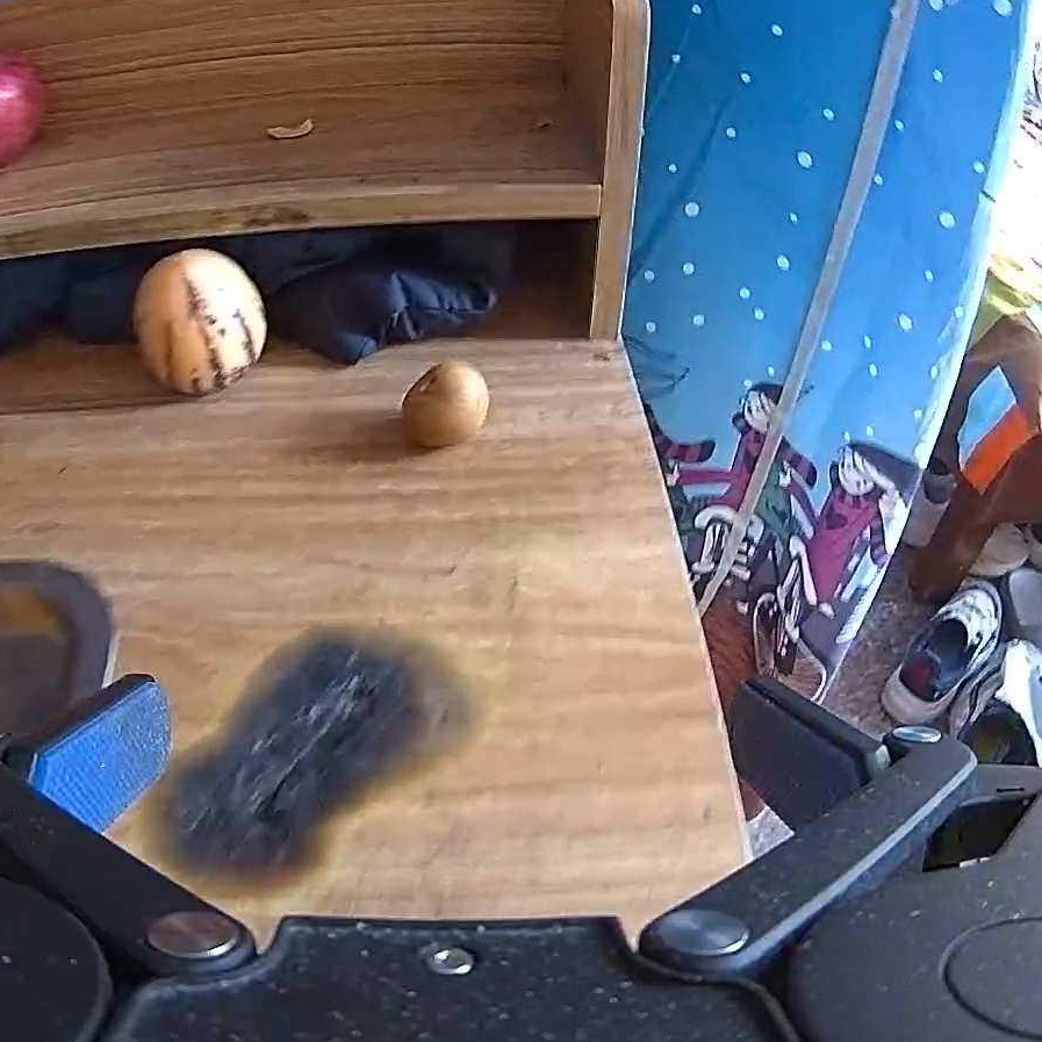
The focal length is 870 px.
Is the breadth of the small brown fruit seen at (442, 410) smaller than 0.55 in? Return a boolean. False
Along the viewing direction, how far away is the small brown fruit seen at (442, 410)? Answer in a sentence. Looking through the camera, the small brown fruit seen at (442, 410) is about 11.1 in away.
